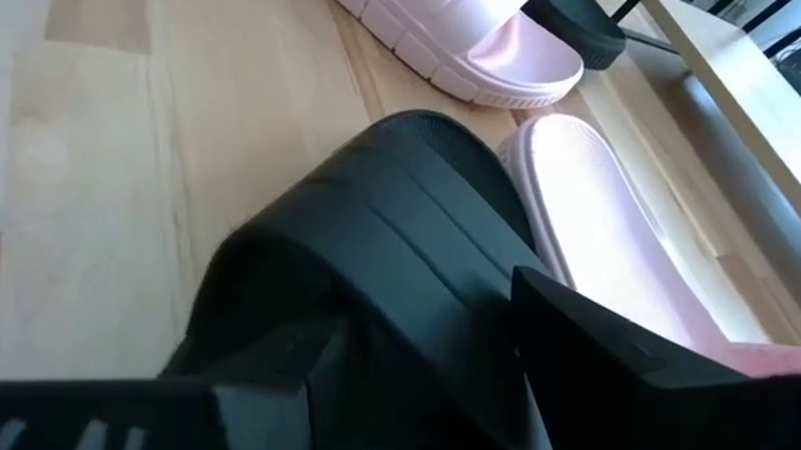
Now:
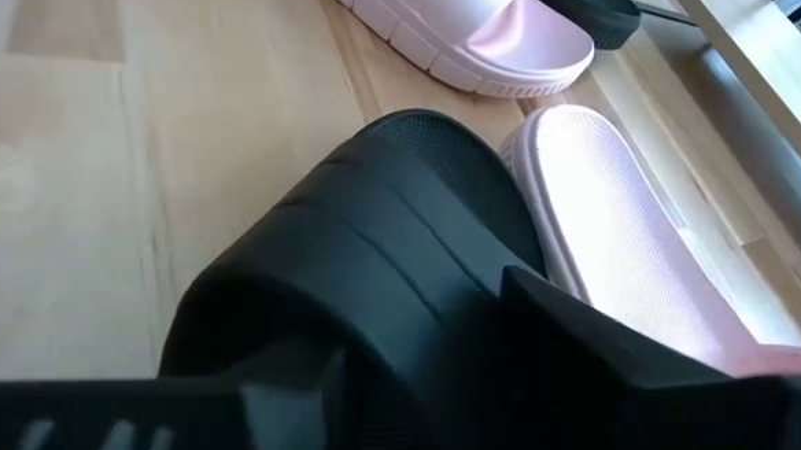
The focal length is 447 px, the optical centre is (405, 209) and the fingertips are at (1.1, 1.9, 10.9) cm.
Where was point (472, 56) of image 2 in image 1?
[471, 67]
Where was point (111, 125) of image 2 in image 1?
[137, 110]
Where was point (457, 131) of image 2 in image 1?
[459, 131]
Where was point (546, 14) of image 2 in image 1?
[539, 33]
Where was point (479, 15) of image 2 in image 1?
[478, 30]
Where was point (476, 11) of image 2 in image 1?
[476, 27]
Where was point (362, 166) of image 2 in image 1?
[378, 154]
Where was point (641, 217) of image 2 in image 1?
[626, 223]
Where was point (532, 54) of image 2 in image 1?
[526, 68]
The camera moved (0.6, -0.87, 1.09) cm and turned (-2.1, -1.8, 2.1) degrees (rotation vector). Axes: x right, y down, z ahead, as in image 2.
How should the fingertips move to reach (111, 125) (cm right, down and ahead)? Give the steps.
Same point in image 1: (137, 110)
Lens distortion: small
Corrected for the turn = (137, 110) rotated by (2.1, 1.8, -2.1) degrees = (150, 104)
Parallax in x = 150 - 111 = 39 px
Pixels from centre = 150 - 405 = -255 px
Depth = (focal length * move right - pixels from centre * move ahead) / parallax = (447 * 0.6 - (-255) * 1.09) / 39 = (268.2 - (-277.95)) / 39 = 546.15 / 39 = 14.0 cm
Right of the camera = (x - centre x) * depth / focal length = (111 - 405) * 14.0 / 447 = -9.2 cm
Down from the camera = (y - centre y) * depth / focal length = (125 - 209) * 14.0 / 447 = -2.6 cm
Offset = (right, down, depth) - fingertips = (-9.2, -2.6, 14.0) - (1.1, 1.9, 10.9) = (-10.3, -4.5, 3.1) cm
Is that point where the fingertips would close? no
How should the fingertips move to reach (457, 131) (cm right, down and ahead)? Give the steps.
Same point in image 1: (459, 131)
Lens distortion: small
Corrected for the turn = (459, 131) rotated by (2.1, 1.8, -2.1) degrees = (471, 111)
Parallax in y = 111 - 131 = -20 px
Pixels from centre = 111 - 209 = -98 px
Depth = (focal length * move down - pixels from centre * move ahead) / parallax = (447 * (-0.87) - (-98) * 1.09) / (-20) = (-388.89 - (-106.82)) / (-20) = -282.07 / (-20) = 14.1 cm
Right of the camera = (x - centre x) * depth / focal length = (457 - 405) * 14.1 / 447 = 1.6 cm
Down from the camera = (y - centre y) * depth / focal length = (131 - 209) * 14.1 / 447 = -2.5 cm
Offset = (right, down, depth) - fingertips = (1.6, -2.5, 14.1) - (1.1, 1.9, 10.9) = (0.5, -4.4, 3.2) cm
Is that point where the fingertips would close? no
